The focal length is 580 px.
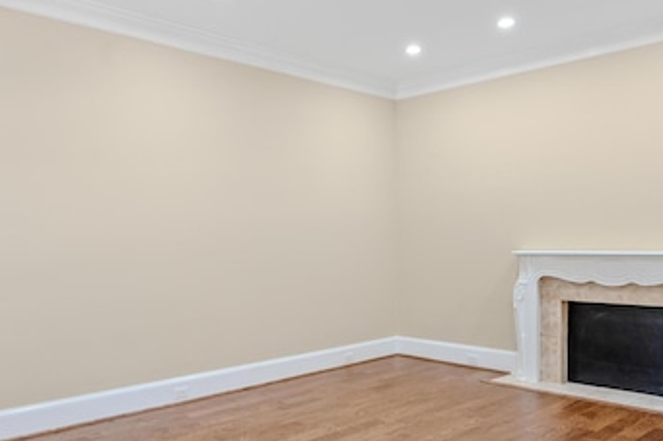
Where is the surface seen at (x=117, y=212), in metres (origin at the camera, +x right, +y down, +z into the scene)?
(-1.59, -0.05, 4.21)

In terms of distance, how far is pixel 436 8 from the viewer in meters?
4.35

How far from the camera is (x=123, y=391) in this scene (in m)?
4.15

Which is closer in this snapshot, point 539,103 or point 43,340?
point 43,340

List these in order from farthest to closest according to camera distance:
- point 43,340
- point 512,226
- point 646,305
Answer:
point 512,226, point 646,305, point 43,340

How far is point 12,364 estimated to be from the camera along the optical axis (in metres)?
3.64

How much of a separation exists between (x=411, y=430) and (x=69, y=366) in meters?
2.38

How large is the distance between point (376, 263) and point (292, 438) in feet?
9.12

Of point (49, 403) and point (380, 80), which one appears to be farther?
point (380, 80)

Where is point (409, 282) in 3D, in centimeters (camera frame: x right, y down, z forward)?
(83, 69, 628)

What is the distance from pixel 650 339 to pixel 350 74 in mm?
3597

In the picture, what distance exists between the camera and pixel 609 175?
4931 mm

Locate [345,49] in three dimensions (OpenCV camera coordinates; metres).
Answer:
(0.11, -1.51, 5.24)

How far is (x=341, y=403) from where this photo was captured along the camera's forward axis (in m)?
4.45

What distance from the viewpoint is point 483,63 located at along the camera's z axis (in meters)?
5.61

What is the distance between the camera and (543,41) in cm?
510

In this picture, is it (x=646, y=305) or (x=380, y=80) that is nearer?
(x=646, y=305)

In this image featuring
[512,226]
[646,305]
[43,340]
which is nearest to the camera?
[43,340]

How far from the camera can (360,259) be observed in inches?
237

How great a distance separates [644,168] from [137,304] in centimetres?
412

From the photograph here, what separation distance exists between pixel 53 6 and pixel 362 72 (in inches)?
118

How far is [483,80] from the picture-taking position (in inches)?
225

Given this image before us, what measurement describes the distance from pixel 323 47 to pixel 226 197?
158 centimetres
